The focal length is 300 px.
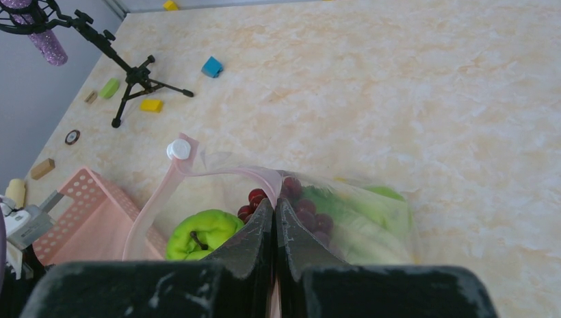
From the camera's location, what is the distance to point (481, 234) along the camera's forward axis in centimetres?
36.2

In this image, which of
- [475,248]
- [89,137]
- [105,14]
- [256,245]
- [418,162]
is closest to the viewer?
[256,245]

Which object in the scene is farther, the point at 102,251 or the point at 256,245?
the point at 102,251

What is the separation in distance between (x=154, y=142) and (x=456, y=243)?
55.0 cm

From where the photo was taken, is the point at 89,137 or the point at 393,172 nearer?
the point at 393,172

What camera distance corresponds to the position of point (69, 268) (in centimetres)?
3.3

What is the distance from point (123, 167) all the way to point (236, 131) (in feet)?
0.82

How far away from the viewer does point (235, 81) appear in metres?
0.61

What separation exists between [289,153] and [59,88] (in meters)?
0.68

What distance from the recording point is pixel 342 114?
497 mm

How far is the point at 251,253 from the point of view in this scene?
0.263 feet

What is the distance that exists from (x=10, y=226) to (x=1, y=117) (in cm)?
51.5

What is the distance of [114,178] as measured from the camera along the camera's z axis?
59.2 centimetres

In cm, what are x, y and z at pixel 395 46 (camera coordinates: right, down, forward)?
(20.6, -20.1, 52.6)

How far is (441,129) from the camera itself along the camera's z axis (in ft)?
1.43

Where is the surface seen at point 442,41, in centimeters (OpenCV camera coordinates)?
(27.7, -20.1, 50.1)

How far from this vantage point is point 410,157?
43.2 cm

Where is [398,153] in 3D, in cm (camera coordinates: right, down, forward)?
(17.7, -0.8, 44.0)

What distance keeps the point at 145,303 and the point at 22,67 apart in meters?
0.92

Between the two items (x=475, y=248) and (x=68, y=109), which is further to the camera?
(x=68, y=109)

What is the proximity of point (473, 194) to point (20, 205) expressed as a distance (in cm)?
84.3

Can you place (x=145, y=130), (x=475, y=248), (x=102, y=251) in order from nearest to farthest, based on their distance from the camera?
(x=475, y=248)
(x=102, y=251)
(x=145, y=130)

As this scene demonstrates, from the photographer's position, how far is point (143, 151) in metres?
0.60
